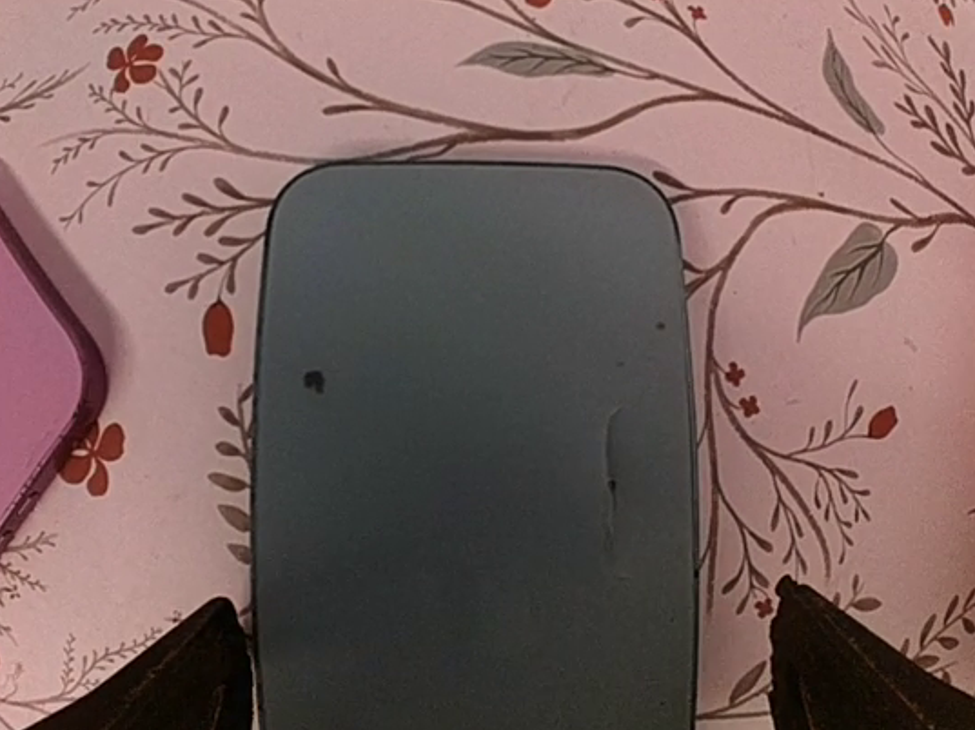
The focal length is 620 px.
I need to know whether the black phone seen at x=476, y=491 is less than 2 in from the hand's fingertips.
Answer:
yes
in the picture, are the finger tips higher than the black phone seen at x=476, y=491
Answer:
no
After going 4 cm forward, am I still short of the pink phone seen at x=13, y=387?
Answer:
no
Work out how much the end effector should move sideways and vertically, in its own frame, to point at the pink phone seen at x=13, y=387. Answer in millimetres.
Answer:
left by 94, up by 36
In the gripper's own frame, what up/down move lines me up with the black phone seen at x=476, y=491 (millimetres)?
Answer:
up by 23
